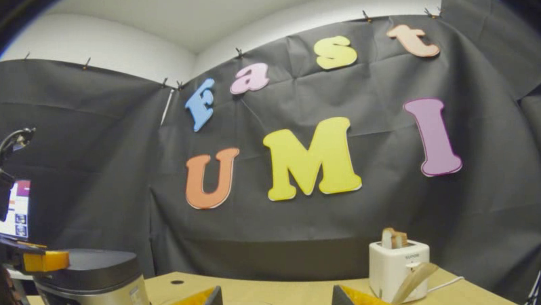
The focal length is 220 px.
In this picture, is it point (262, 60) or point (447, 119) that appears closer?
point (447, 119)

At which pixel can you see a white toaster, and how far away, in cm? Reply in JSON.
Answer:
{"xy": [398, 264], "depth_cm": 37.5}

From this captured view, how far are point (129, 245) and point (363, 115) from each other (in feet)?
4.454

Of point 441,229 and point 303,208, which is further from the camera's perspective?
point 303,208

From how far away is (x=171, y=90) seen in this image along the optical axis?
1.618 metres

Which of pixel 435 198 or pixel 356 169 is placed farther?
pixel 356 169

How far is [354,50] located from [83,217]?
167.2cm

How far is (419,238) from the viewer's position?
1.797ft

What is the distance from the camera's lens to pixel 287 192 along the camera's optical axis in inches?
32.30

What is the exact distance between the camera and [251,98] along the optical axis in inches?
44.51

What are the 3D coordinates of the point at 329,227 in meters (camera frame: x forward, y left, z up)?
(0.693, -0.204, -0.277)

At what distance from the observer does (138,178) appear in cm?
117.4

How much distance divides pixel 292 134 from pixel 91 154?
1.128 metres

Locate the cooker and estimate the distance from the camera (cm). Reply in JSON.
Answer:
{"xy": [95, 286], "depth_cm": 18.4}

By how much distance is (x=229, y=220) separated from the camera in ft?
2.963

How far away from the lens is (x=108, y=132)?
1127 millimetres

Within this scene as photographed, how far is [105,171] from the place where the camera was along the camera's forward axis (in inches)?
40.75

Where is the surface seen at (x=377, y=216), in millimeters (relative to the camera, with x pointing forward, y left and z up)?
(628, -345, -212)

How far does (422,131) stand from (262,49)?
1.055 m
